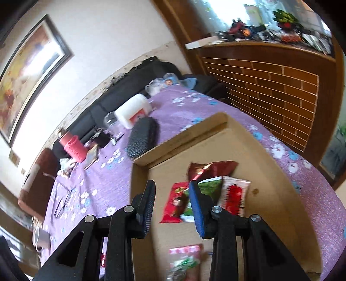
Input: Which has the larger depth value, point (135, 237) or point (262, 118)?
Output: Point (262, 118)
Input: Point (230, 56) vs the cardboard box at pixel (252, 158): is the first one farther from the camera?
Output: Yes
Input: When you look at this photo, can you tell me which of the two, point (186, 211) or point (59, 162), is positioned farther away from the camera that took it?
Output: Point (59, 162)
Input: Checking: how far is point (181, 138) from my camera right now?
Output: About 24.3 cm
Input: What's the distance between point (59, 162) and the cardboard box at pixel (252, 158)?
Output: About 192.9 cm
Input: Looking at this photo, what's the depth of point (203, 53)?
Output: About 89.0 cm
